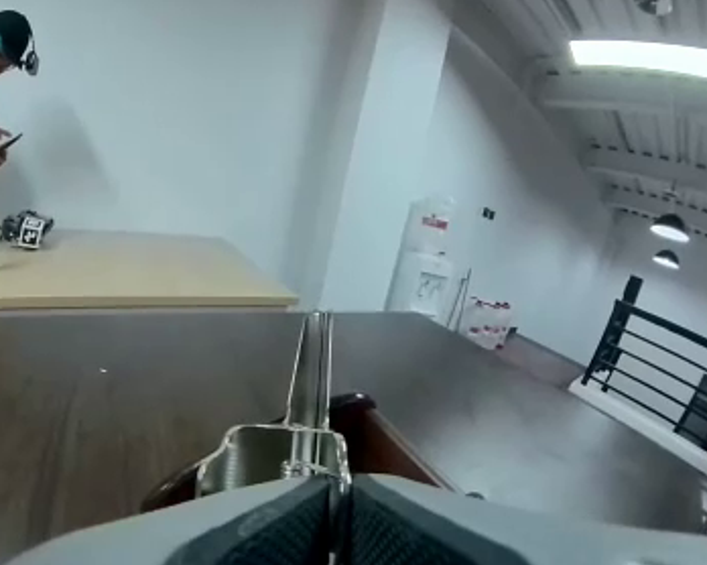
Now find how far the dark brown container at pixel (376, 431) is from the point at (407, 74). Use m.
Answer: 1.95 metres
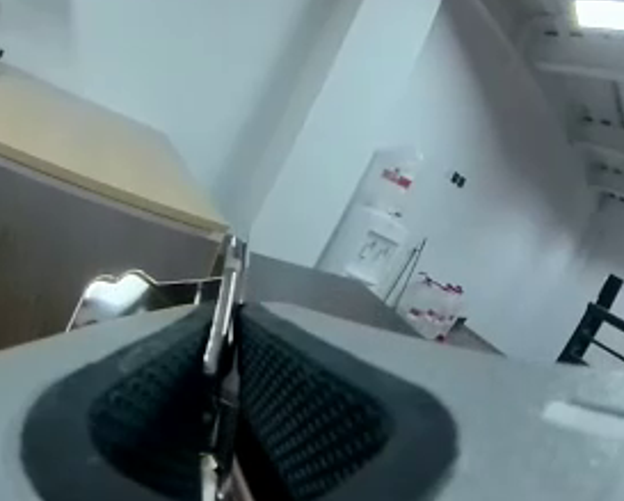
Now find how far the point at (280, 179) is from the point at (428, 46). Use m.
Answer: 1.44 metres
